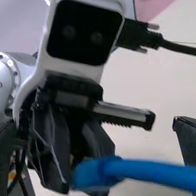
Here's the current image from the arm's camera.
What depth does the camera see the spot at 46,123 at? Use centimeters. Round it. Roughly 17cm from the viewpoint.
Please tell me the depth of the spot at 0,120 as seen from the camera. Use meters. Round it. 0.31m from the camera.
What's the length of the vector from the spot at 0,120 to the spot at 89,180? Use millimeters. Close to 242mm.
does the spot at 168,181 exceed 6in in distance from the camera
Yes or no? No
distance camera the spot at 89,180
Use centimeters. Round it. I'd estimate 9cm.
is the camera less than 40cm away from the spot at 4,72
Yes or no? Yes
